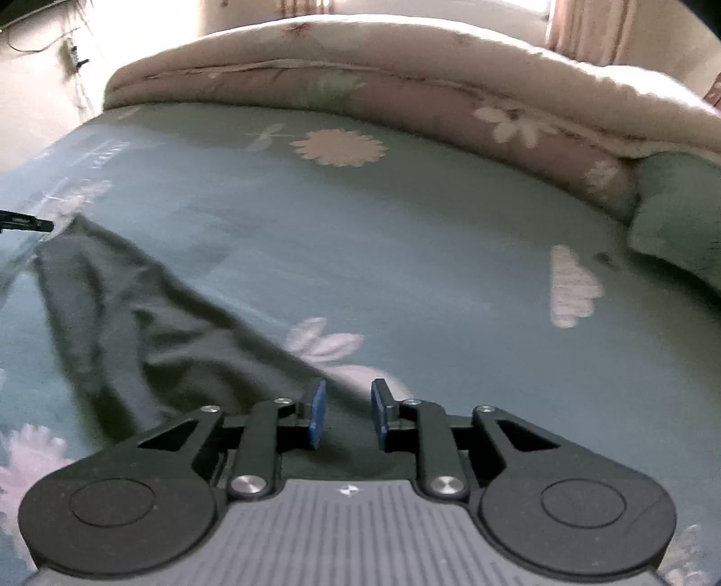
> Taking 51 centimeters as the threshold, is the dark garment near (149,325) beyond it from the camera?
No
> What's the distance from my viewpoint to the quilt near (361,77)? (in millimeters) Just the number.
518
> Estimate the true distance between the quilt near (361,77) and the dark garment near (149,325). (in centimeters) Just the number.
55.3
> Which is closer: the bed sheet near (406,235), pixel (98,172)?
bed sheet near (406,235)
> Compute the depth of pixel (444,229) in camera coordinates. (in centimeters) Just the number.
36.1
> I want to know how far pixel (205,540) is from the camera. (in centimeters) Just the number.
4.0
